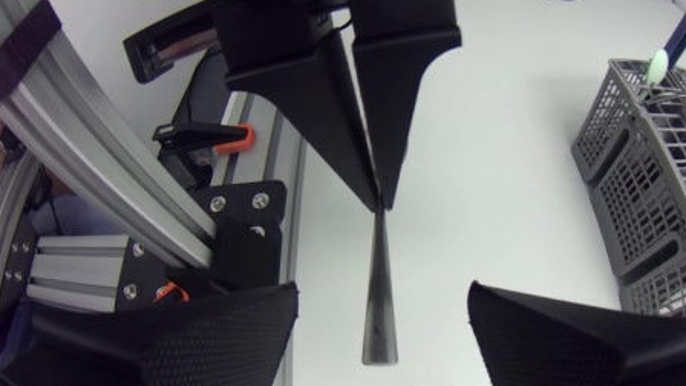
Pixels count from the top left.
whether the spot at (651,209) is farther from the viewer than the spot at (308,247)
No
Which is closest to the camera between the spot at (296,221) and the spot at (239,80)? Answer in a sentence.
That would be the spot at (239,80).
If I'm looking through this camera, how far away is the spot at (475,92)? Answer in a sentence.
I'd say 36.6 centimetres.
